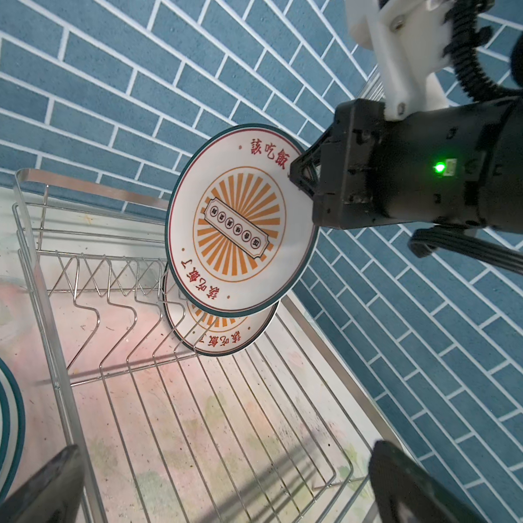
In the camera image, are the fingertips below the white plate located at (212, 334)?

yes

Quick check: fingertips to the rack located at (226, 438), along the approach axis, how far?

17.4 cm

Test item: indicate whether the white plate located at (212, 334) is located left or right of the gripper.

left

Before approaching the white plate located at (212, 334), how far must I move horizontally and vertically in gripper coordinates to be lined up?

left 1.3 cm, down 13.3 cm

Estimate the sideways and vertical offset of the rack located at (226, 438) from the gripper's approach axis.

right 0.4 cm, down 21.9 cm

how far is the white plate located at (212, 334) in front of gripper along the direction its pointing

24.7 cm

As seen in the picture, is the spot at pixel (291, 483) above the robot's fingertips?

no

